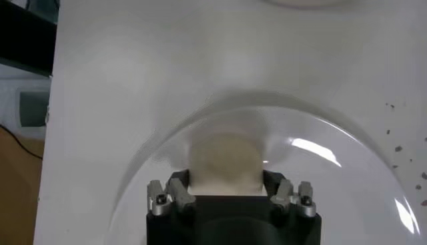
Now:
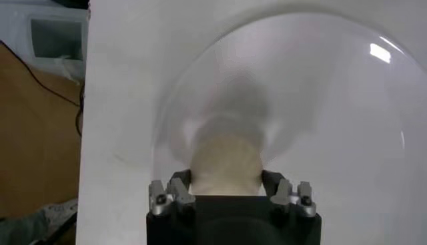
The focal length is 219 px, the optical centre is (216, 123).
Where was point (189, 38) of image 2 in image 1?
[144, 131]
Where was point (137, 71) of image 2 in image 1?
[93, 167]
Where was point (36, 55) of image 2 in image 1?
[22, 125]
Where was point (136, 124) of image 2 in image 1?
[91, 222]
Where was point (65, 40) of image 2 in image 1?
hidden
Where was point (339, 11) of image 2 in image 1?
[285, 95]
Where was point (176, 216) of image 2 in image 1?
on the gripper
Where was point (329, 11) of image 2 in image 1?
[276, 96]
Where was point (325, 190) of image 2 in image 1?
out of view
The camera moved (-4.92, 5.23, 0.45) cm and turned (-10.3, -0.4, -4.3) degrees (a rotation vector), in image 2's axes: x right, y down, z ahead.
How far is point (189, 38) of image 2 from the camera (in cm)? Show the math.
In image 1: (144, 131)
Lens distortion: small
Without the rotation = (144, 131) rotated by (10.3, 0.4, 4.3) degrees = (146, 86)
Parallax in y = 86 - 38 = 48 px
Pixels from centre = 86 - 123 = -37 px
Depth = (focal length * move down - pixels from centre * move ahead) / parallax = (219 * 5.23 - (-37) * 0.45) / 48 = (1145.37 - (-16.65)) / 48 = 1162.02 / 48 = 24.2 cm
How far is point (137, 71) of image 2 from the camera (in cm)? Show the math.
In image 1: (93, 167)
Lens distortion: small
Without the rotation = (93, 167) rotated by (10.3, 0.4, 4.3) degrees = (95, 118)
Parallax in y = 118 - 71 = 47 px
Pixels from centre = 118 - 123 = -5 px
Depth = (focal length * move down - pixels from centre * move ahead) / parallax = (219 * 5.23 - (-5) * 0.45) / 47 = (1145.37 - (-2.25)) / 47 = 1147.62 / 47 = 24.4 cm
